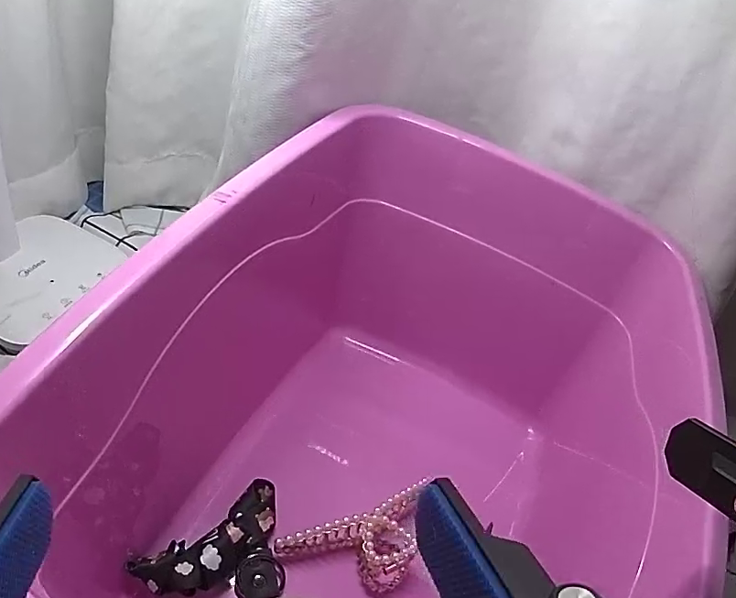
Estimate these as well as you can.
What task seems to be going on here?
The gripper seems to be picking up or placing hair accessories in a tub.
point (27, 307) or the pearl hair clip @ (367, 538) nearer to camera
the pearl hair clip @ (367, 538)
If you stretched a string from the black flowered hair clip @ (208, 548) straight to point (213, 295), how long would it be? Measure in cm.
13.8 cm
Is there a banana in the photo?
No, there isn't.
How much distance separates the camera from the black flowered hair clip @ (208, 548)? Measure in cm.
27.3 cm
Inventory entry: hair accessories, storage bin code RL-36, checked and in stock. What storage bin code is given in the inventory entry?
RL-36
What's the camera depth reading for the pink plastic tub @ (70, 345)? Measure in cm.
16.6 cm
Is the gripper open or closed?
The gripper is open.
